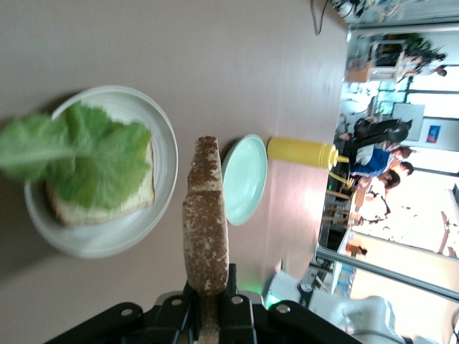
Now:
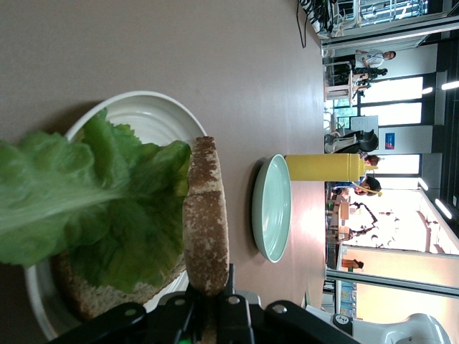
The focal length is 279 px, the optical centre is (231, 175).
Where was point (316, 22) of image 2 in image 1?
[346, 4]
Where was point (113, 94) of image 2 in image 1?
[93, 87]
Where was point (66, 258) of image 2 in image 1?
[48, 184]
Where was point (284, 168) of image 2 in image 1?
[260, 148]
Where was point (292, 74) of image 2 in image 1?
[294, 62]
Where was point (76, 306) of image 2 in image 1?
[53, 212]
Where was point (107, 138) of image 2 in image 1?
[77, 119]
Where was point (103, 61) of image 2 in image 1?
[86, 65]
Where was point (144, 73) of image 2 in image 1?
[119, 71]
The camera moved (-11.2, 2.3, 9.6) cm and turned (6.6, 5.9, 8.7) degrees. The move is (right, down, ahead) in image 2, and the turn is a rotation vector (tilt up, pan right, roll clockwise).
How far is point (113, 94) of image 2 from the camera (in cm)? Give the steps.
In image 1: (93, 87)
Lens distortion: small
With the camera's turn undone = (93, 87) rotated by (-6.6, -5.9, -8.7) degrees = (49, 142)
Shift in x = 49 − 113 = -64 px
Pixels from centre = 49 − 231 = -182 px
Depth = (focal length × move right − pixels from centre × move ahead) ÷ shift = (279 × (-11.2) − (-182) × 9.6) ÷ (-64) = (-3124.8 − (-1747.2)) ÷ (-64) = -1377.6 ÷ (-64) = 21.5 cm
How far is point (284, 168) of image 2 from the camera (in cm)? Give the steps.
In image 1: (260, 148)
Lens distortion: small
With the camera's turn undone = (260, 148) rotated by (-6.6, -5.9, -8.7) degrees = (229, 178)
Shift in x = 229 − 284 = -55 px
Pixels from centre = 229 − 231 = -2 px
Depth = (focal length × move right − pixels from centre × move ahead) ÷ shift = (279 × (-11.2) − (-2) × 9.6) ÷ (-55) = (-3124.8 − (-19.2)) ÷ (-55) = -3105.6 ÷ (-55) = 56.5 cm
